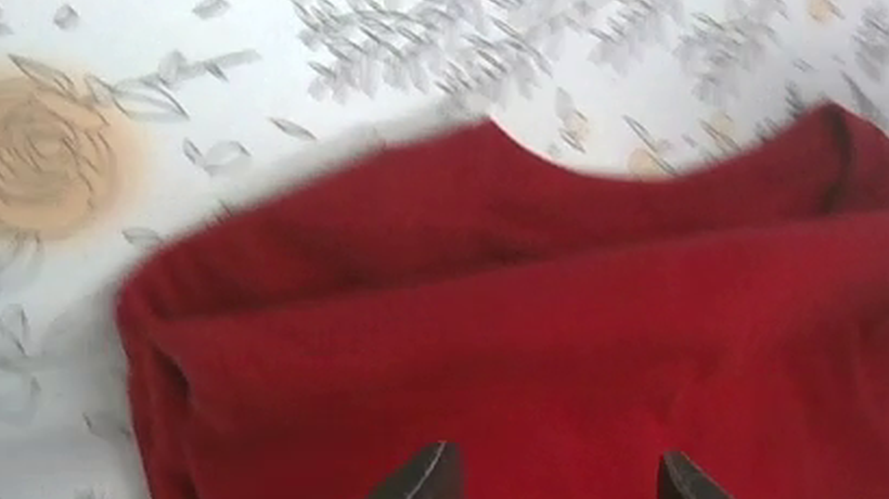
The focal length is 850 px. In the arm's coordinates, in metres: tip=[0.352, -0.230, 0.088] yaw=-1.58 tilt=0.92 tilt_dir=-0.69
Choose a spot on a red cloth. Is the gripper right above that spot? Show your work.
Red cloth: at (458, 289)
Spot straight below the gripper: (418, 412)
Offset right in the picture ≈ 0.008 m
Offset up in the picture ≈ 0.027 m
Picture right, in the arm's axes = (cos(yaw), sin(yaw)) = (cos(-1.58), sin(-1.58)) = (-0.009, -1.000)
Picture up, in the arm's axes = (-sin(yaw), cos(yaw)) = (1.000, -0.009)
Move = offset right · picture right + offset up · picture up = 0.008 · (-0.009, -1.000) + 0.027 · (1.000, -0.009) = (0.027, -0.008) m
New position = tip + move = (0.352, -0.230) + (0.027, -0.008) = (0.379, -0.238) m
Length of the move = √(0.027² + (-0.008)²) = 0.028 m
Lined up (within 0.02 m)? 0.028 ≥ 0.02, so no
